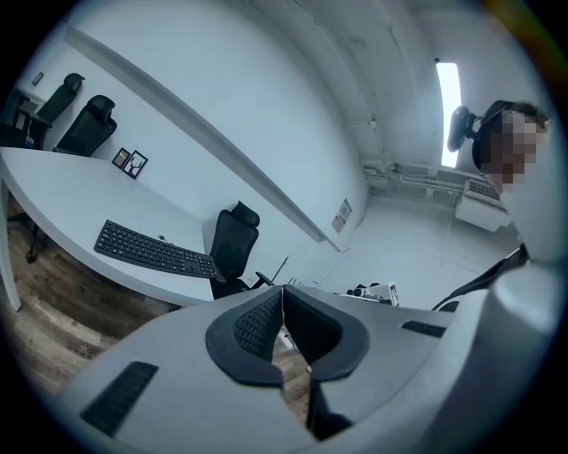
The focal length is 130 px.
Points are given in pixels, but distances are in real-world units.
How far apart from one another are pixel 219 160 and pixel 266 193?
1.960 feet

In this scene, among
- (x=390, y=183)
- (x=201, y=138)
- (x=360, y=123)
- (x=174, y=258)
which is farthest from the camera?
(x=390, y=183)

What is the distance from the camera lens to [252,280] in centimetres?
169.9

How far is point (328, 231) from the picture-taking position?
211.7cm

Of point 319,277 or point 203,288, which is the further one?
point 319,277

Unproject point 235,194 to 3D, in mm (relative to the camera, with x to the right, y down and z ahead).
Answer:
(-479, -308, 1290)

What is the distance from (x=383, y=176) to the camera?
6.869 feet

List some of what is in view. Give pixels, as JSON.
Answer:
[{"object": "keyboard", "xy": [154, 251]}]

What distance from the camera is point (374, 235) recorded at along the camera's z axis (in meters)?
2.264

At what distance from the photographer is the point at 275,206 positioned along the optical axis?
1583 mm

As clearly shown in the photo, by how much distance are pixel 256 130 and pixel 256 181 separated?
0.503m

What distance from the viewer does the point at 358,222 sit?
2.604 metres

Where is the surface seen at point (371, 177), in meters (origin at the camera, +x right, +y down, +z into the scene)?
(1.759, -0.948, 2.315)

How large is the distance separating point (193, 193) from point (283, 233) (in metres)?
1.142

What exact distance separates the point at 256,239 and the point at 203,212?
617 millimetres

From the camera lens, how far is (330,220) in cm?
205.9

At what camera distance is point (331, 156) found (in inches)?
66.90

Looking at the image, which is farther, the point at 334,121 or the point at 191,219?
the point at 334,121
